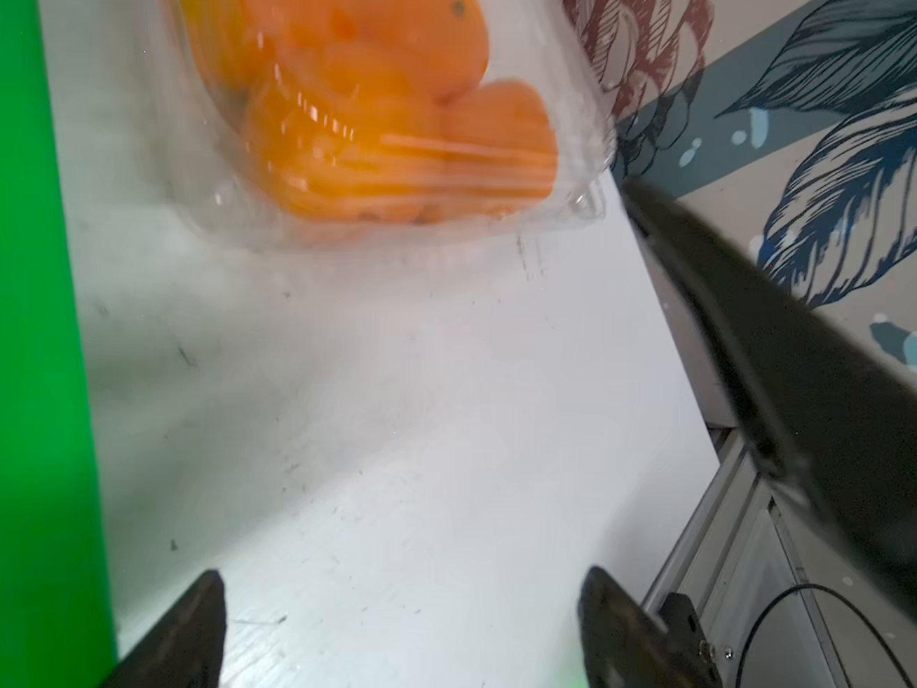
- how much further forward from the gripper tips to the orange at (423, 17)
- 17.8 cm
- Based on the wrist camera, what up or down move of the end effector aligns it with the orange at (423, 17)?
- Up by 10.6 cm
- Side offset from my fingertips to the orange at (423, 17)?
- Right by 1.1 cm
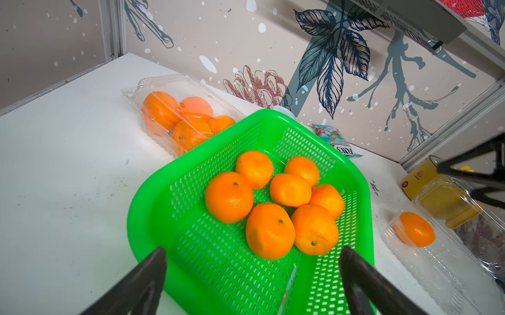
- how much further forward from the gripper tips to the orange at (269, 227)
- 11.4 cm
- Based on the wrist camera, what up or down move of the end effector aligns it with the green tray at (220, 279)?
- Down by 15.6 cm
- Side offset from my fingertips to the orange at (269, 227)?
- Right by 2.5 cm
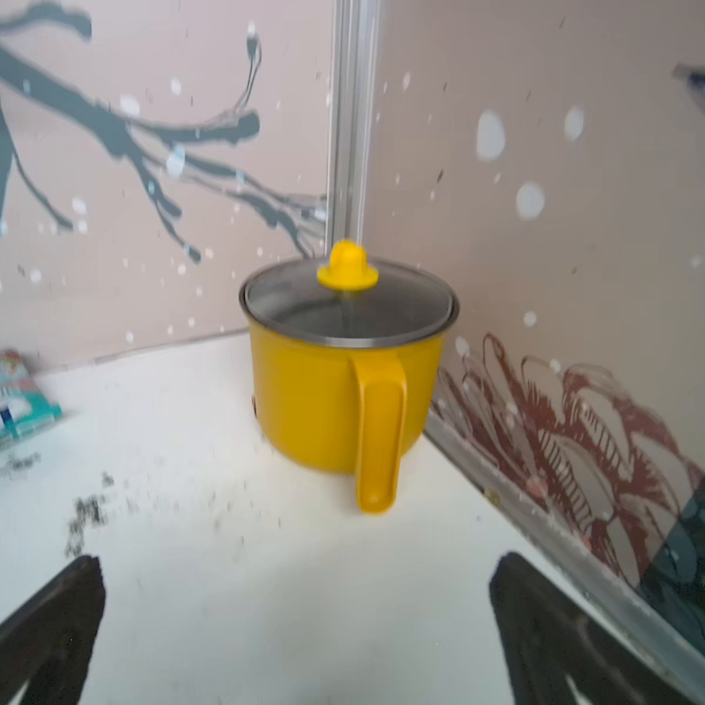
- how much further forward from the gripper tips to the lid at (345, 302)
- 20.8 cm
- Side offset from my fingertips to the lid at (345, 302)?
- Right by 3.2 cm
